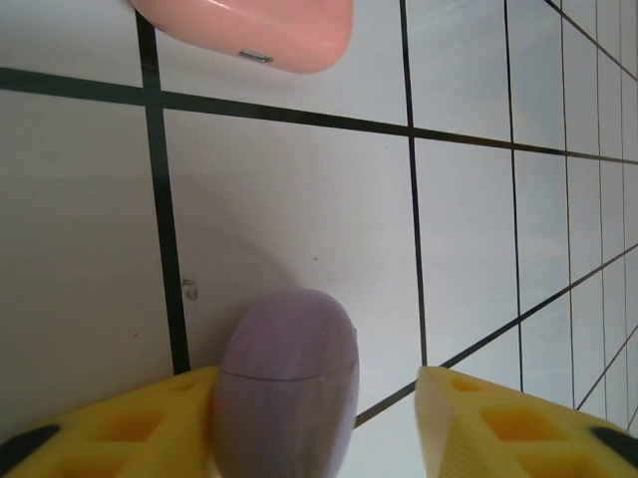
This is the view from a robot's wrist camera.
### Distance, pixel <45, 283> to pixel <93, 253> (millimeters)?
roughly 10 millimetres

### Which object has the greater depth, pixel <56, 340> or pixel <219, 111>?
pixel <219, 111>

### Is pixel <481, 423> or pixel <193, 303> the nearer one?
pixel <481, 423>

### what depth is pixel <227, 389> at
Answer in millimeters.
roughly 79 millimetres

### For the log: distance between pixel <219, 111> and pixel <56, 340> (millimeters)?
roughly 63 millimetres

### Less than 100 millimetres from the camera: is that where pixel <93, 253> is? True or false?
true

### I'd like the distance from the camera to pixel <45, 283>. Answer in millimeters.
roughly 74 millimetres

